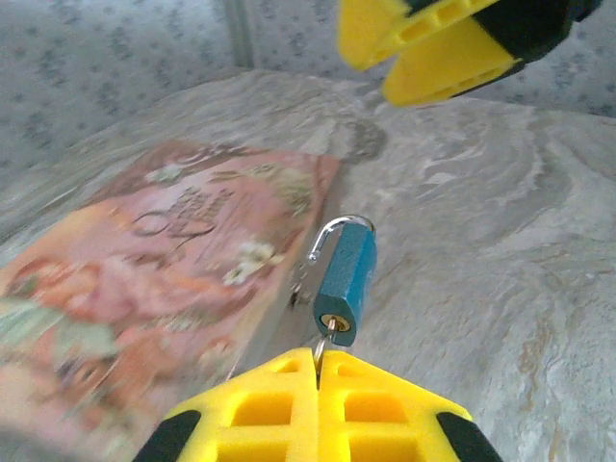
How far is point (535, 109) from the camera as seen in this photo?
53.6 cm

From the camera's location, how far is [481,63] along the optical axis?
0.165 meters

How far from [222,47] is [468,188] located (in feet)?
1.914

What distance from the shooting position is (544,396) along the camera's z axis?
23.9cm

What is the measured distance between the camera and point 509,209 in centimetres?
37.8

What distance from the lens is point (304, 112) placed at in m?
0.587

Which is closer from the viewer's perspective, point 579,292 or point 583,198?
point 579,292

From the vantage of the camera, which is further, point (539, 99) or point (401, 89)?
point (539, 99)

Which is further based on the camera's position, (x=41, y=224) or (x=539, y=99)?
(x=539, y=99)

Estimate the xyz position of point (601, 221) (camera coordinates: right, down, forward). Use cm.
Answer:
(28.1, -0.9, 35.5)

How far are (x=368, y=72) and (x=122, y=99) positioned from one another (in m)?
0.419

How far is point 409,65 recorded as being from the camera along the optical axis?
188 millimetres

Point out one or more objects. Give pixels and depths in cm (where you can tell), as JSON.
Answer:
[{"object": "key", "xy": [320, 349]}, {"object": "blue padlock", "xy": [345, 279], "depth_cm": 9.0}]

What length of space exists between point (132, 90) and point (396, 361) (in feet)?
1.943

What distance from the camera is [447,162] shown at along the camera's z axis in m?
0.449

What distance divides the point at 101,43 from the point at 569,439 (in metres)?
0.694

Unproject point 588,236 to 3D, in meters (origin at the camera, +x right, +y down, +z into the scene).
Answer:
(0.259, 0.005, 0.342)

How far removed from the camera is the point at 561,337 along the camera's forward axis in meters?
0.269
